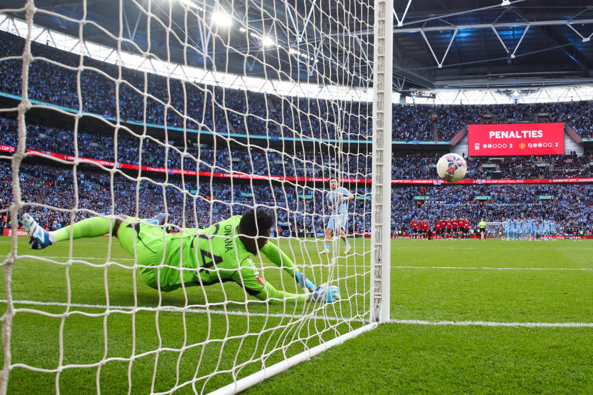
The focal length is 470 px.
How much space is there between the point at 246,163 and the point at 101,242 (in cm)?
2242

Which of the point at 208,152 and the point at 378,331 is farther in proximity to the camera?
the point at 208,152

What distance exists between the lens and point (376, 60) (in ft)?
10.8

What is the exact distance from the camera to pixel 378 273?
3188mm

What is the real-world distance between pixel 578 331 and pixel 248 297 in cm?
242

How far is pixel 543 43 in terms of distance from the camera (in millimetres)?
28266

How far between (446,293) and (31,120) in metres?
28.9

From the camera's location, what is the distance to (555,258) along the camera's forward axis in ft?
30.0

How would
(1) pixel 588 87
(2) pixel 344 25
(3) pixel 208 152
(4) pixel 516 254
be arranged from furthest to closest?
(1) pixel 588 87
(3) pixel 208 152
(4) pixel 516 254
(2) pixel 344 25

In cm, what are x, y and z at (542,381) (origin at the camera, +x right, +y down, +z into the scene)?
(104, 78, 198)

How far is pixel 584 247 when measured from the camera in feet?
47.2

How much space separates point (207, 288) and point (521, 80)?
3576cm

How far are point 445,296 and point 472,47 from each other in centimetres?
2860

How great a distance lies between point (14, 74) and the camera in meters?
26.9

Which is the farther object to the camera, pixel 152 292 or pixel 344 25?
pixel 152 292

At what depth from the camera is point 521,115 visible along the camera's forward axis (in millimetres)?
37656

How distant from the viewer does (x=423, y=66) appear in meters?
32.3

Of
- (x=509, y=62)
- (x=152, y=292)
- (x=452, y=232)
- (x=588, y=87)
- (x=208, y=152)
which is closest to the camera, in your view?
(x=152, y=292)

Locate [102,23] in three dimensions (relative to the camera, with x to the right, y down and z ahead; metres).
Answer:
(-11.10, -9.97, 26.86)

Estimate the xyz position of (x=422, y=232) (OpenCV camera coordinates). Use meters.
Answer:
(7.75, 2.18, 28.73)

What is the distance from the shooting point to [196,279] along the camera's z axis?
3412mm

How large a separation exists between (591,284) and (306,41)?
405cm

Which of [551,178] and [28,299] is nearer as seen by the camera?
[28,299]
